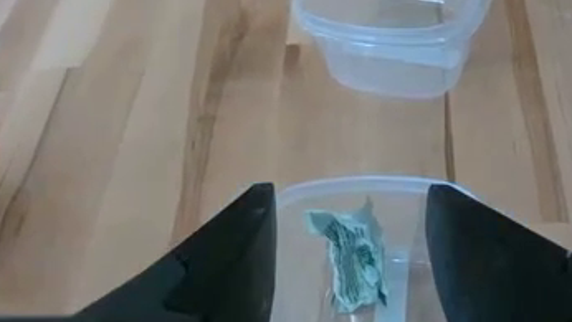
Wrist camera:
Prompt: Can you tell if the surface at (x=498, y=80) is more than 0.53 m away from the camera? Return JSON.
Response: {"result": false}

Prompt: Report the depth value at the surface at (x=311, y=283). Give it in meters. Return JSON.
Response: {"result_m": 0.228}

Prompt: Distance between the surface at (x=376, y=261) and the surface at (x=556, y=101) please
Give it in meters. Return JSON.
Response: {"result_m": 0.116}

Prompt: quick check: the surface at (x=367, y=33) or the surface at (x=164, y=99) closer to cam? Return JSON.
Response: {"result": "surface at (x=367, y=33)"}

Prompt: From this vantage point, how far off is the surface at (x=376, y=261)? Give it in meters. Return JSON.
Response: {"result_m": 0.205}

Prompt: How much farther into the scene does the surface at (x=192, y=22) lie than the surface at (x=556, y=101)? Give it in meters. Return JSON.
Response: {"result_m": 0.092}

